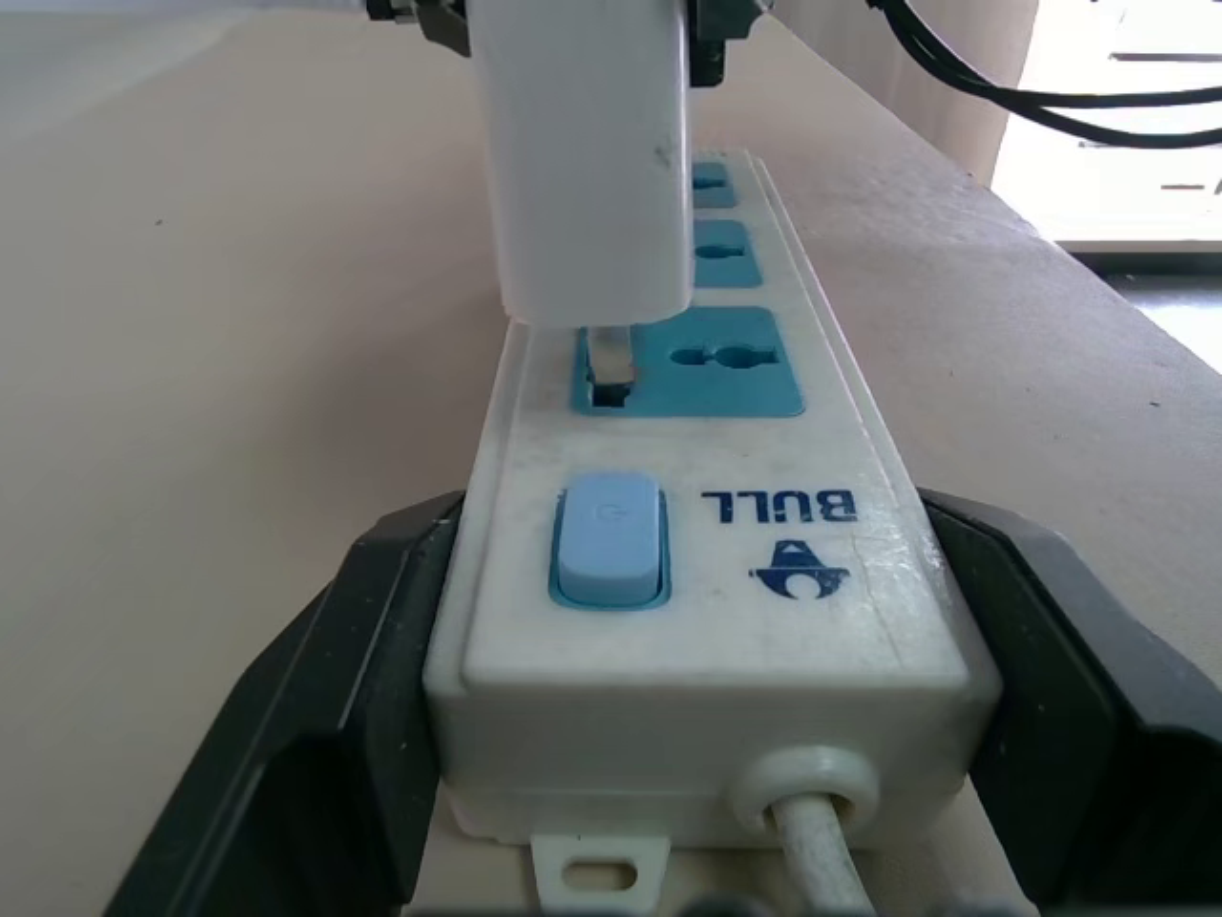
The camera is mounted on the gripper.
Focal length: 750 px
If the gripper drifted off the small white charger block at pixel column 812, row 658 and ended up over the blue switch, which way did it drift, right or left?
Left.
Compared with the blue switch, which side edge of the frame is the small white charger block at pixel column 812, row 658 closer to, right or left?
Right.
